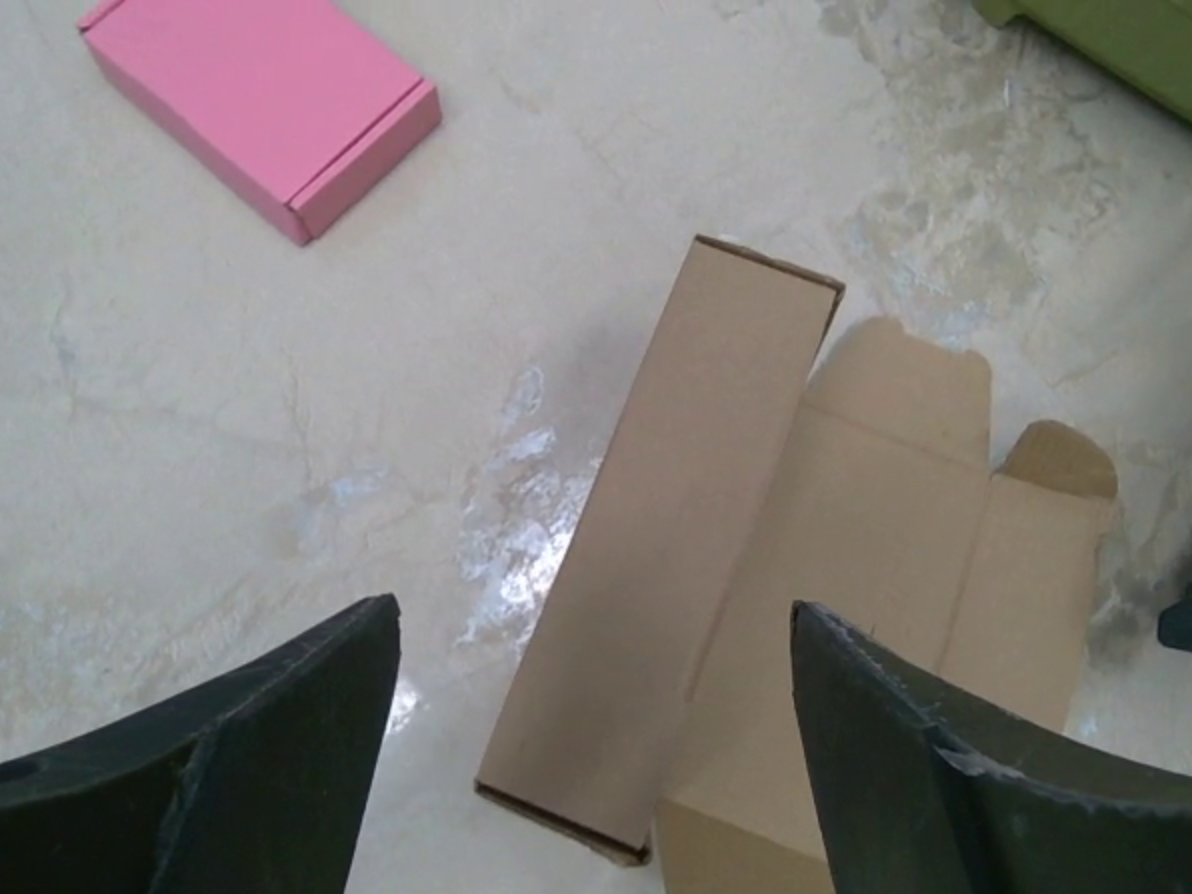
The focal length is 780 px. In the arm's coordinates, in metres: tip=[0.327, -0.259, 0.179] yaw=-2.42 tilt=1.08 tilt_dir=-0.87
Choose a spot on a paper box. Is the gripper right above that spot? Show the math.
Paper box: pixel (585, 741)
Spot straight below the gripper: (594, 635)
Error right in the picture ≈ -0.002 m
Error up in the picture ≈ -0.030 m
Picture right, in the arm's axes = (cos(yaw), sin(yaw)) = (cos(-2.42), sin(-2.42)) = (-0.751, -0.661)
Picture up, in the arm's axes = (-sin(yaw), cos(yaw)) = (0.661, -0.751)
Move = error right × picture right + error up × picture up = -0.002 × (-0.751, -0.661) + (-0.030) × (0.661, -0.751) = (-0.018, 0.024) m
Goal = tip + move = (0.327, -0.259) + (-0.018, 0.024) = (0.309, -0.235) m
Distance to move = √((-0.018)² + 0.024²) = 0.030 m
Lined up (within 0.02 m)? 0.030 ≥ 0.02, so no
